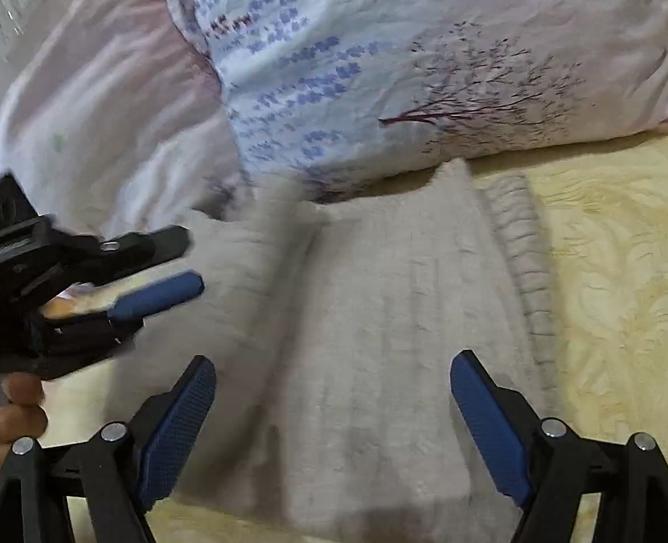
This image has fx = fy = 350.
<question>How far does pixel 337,40 lie from the point of view of this shot?</question>
<answer>approximately 19.4 centimeters</answer>
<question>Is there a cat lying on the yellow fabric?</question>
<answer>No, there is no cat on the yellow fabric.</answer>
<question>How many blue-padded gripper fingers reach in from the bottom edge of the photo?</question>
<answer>Two.</answer>
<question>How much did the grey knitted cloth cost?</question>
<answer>Can't tell from the photo.</answer>
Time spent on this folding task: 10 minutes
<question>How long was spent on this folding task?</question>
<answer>10 minutes.</answer>
<question>I want to know how far the floral pillow at 421,34 is from the camera.</question>
<answer>approximately 17.4 centimeters</answer>
<question>How far back from the lens is the pink pillow at 104,92?</question>
<answer>approximately 26.8 centimeters</answer>
